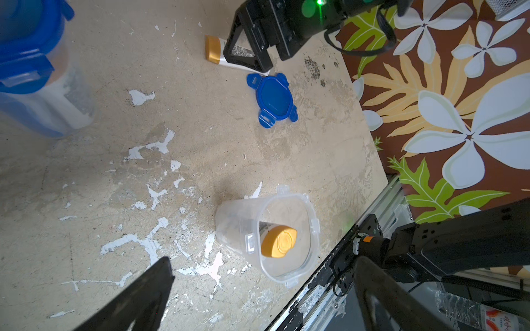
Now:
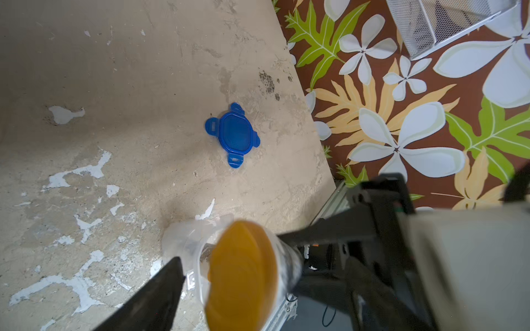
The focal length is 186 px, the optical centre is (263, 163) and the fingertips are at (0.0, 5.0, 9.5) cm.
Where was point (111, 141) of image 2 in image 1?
[174, 121]
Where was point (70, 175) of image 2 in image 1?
[144, 149]
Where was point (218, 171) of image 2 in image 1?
[265, 155]
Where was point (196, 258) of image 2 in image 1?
[255, 228]
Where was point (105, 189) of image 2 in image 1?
[169, 164]
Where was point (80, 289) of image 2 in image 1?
[150, 250]
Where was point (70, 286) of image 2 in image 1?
[143, 246]
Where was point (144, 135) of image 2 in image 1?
[200, 117]
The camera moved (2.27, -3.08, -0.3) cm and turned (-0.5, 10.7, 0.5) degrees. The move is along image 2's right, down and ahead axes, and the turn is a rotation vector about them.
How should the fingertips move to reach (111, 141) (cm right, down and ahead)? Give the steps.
Same point in image 1: (174, 121)
Lens distortion: small, but non-square pixels can throw off triangulation
Estimated depth ≈ 24.7 cm
Right of the camera = (x − centre x) × depth ÷ focal length = (111 − 263) × 24.7 ÷ 186 = -20.2 cm
Down from the camera = (y − centre y) × depth ÷ focal length = (141 − 163) × 24.7 ÷ 186 = -2.9 cm
From the fingertips = (right, down, depth) − fingertips = (-20.2, -2.9, 24.7) − (0.0, 5.0, 9.5) = (-20.2, -7.9, 15.2) cm
Between the fingers? no
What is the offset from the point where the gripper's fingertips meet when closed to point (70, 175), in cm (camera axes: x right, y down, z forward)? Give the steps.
Same point in image 1: (144, 149)
Lens distortion: small, but non-square pixels can throw off triangulation
Estimated depth ≈ 21.7 cm
Right of the camera = (x − centre x) × depth ÷ focal length = (70 − 263) × 21.7 ÷ 186 = -22.5 cm
Down from the camera = (y − centre y) × depth ÷ focal length = (175 − 163) × 21.7 ÷ 186 = 1.4 cm
From the fingertips = (right, down, depth) − fingertips = (-22.5, 1.4, 21.7) − (0.0, 5.0, 9.5) = (-22.5, -3.6, 12.2) cm
Between the fingers? no
